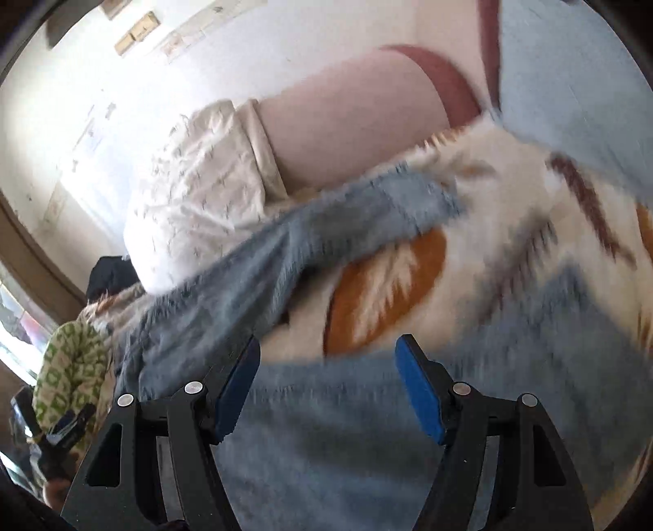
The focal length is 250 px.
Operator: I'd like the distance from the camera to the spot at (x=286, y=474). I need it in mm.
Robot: 137 mm.
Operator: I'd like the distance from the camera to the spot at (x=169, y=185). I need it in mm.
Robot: 391 mm.
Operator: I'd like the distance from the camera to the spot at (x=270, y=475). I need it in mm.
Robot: 141 mm.
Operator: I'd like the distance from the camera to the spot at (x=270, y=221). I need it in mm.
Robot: 360 mm.
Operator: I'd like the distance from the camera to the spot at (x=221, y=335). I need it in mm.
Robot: 243 mm.
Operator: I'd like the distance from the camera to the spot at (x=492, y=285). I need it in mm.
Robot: 158 mm.
